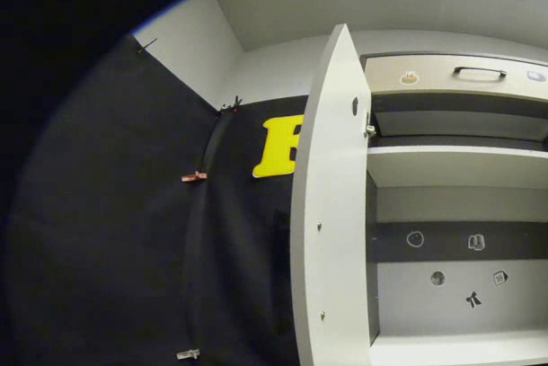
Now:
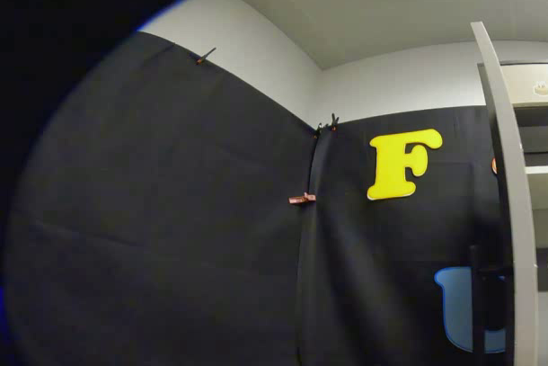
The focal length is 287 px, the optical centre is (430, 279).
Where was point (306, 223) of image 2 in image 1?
[196, 201]
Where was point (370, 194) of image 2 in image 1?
[255, 172]
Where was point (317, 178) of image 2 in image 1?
[210, 157]
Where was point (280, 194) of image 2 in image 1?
[175, 173]
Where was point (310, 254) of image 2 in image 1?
[198, 231]
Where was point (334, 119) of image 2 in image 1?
[237, 101]
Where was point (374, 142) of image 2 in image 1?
[267, 123]
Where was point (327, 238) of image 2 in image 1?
[214, 216]
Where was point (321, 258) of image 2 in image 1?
[207, 235]
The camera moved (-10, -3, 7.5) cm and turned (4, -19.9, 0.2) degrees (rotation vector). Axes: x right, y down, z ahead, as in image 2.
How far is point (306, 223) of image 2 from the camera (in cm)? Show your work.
Match in image 1: (196, 201)
Lens distortion: too large to triangulate
Depth: about 98.7 cm
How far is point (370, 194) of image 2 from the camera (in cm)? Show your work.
Match in image 1: (255, 172)
Lens distortion: too large to triangulate
Depth: about 103.1 cm
